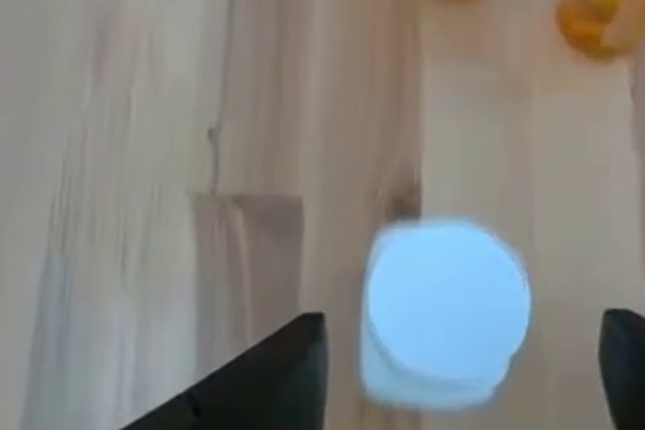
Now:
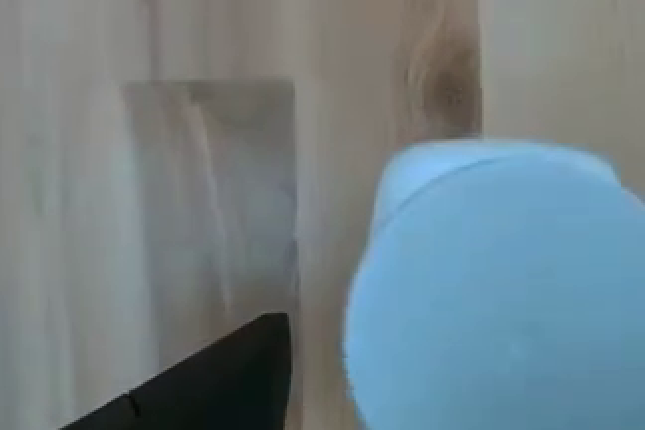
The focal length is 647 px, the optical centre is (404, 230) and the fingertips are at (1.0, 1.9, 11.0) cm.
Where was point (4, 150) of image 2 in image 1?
[102, 234]
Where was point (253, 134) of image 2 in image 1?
[275, 231]
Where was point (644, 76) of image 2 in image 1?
[522, 207]
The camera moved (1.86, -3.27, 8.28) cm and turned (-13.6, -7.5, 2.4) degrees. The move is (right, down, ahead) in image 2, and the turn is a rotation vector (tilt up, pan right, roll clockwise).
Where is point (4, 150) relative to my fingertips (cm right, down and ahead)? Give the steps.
Match in image 1: (102, 234)
Lens distortion: small
Corrected for the turn = (102, 234) rotated by (13.6, 7.5, -2.4) degrees = (191, 92)
Shift in x = 191 - 4 = 187 px
Pixels from centre = 191 - 404 = -213 px
Depth = (focal length * move right - pixels from centre * move ahead) / shift = (647 * 1.86 - (-213) * 8.28) / 187 = (1203.42 - (-1763.64)) / 187 = 2967.06 / 187 = 15.9 cm
Right of the camera = (x - centre x) * depth / focal length = (4 - 404) * 15.9 / 647 = -9.8 cm
Down from the camera = (y - centre y) * depth / focal length = (150 - 230) * 15.9 / 647 = -2.0 cm
Offset = (right, down, depth) - fingertips = (-9.8, -2.0, 15.9) - (1.0, 1.9, 11.0) = (-10.8, -3.9, 4.9) cm
Between the fingers? no
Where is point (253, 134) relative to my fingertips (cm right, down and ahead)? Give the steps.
Match in image 1: (275, 231)
Lens distortion: small
Corrected for the turn = (275, 231) rotated by (13.6, 7.5, -2.4) degrees = (356, 79)
Shift in x = 356 - 253 = 103 px
Pixels from centre = 356 - 404 = -48 px
Depth = (focal length * move right - pixels from centre * move ahead) / shift = (647 * 1.86 - (-48) * 8.28) / 103 = (1203.42 - (-397.44)) / 103 = 1600.86 / 103 = 15.5 cm
Right of the camera = (x - centre x) * depth / focal length = (253 - 404) * 15.5 / 647 = -3.6 cm
Down from the camera = (y - centre y) * depth / focal length = (134 - 230) * 15.5 / 647 = -2.3 cm
Offset = (right, down, depth) - fingertips = (-3.6, -2.3, 15.5) - (1.0, 1.9, 11.0) = (-4.6, -4.2, 4.5) cm
Between the fingers? no
